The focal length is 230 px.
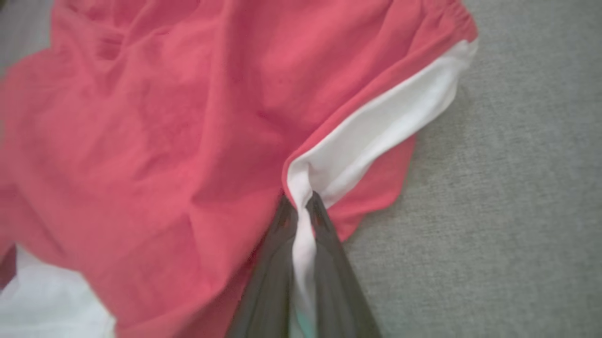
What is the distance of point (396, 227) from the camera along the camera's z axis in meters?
0.098

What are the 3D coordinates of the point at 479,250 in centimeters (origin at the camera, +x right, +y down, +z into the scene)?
(7.1, 2.9, 9.0)

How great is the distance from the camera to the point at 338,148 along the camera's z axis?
9.2 cm

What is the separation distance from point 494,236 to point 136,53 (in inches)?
7.16

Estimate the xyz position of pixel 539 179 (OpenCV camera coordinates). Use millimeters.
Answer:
(99, 0, 91)

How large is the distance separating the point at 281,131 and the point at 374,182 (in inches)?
1.77

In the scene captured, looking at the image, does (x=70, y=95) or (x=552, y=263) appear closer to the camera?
(x=552, y=263)

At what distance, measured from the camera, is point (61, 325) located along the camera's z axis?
112mm

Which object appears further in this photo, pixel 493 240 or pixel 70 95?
pixel 70 95

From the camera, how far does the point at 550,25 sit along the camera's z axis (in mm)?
108

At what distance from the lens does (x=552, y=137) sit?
0.094m

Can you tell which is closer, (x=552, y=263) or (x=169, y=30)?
(x=552, y=263)

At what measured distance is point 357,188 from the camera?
9.3 cm

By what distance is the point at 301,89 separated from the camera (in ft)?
0.323

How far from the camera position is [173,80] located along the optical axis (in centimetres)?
10.6

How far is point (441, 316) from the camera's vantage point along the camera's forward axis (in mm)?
87

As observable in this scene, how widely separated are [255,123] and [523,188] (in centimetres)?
11.4

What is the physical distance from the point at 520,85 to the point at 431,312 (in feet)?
0.362

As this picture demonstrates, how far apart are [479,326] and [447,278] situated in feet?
0.066

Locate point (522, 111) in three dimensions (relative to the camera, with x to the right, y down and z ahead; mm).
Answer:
(100, -31, 99)

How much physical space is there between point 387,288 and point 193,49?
13.9cm
